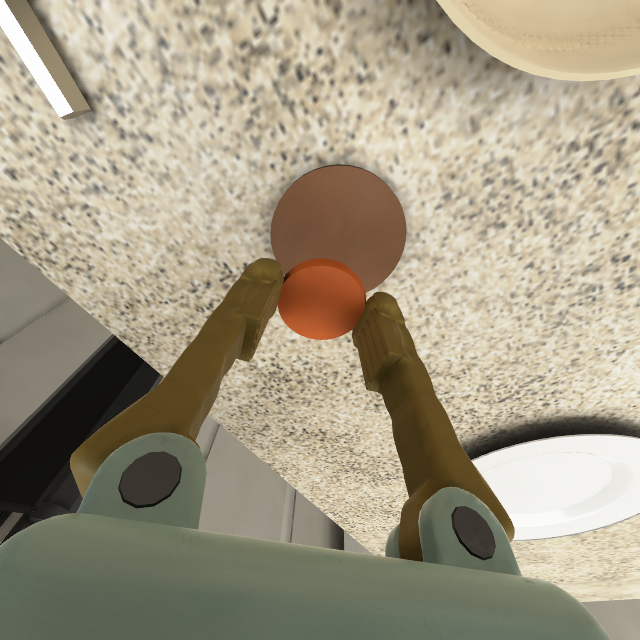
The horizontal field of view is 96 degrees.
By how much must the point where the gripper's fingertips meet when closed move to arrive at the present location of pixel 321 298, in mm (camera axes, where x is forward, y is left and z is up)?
(-7, -1, 2)

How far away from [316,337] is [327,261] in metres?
0.04

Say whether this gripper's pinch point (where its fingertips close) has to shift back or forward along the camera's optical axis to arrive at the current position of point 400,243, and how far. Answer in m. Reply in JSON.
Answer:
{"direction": "forward", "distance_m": 0.055}

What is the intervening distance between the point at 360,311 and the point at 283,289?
3.7 cm

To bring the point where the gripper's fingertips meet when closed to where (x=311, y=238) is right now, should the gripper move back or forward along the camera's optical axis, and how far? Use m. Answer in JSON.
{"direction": "forward", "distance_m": 0.055}

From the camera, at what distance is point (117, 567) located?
32 mm

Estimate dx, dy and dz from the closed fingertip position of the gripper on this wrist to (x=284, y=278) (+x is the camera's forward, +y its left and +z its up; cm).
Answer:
(-0.9, 1.6, 1.1)

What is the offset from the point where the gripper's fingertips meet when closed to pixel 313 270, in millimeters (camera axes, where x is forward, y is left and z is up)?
(-15, 3, 13)

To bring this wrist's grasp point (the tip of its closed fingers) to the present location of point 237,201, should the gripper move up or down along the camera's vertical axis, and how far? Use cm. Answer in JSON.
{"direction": "up", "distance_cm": 6.9}

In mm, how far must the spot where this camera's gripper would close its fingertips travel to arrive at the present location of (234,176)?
104

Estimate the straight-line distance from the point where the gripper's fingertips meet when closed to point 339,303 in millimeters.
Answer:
10

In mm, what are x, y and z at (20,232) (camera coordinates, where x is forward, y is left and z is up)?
(202, 212, 62)

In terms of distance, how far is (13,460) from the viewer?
33.7 cm

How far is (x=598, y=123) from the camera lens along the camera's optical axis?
0.15 m

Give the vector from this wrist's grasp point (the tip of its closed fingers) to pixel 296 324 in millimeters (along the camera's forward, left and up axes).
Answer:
(2, 11, -10)

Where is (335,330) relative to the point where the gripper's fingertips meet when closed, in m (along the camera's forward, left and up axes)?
(0.003, -0.007, -0.013)

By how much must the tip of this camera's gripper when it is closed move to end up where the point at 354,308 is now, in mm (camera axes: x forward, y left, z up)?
(-4, -16, -2)

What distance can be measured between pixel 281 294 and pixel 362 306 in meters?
0.04

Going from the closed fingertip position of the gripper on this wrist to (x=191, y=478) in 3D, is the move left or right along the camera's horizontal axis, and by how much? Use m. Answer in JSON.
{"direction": "left", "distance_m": 0.023}

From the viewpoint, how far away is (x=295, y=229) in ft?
0.61
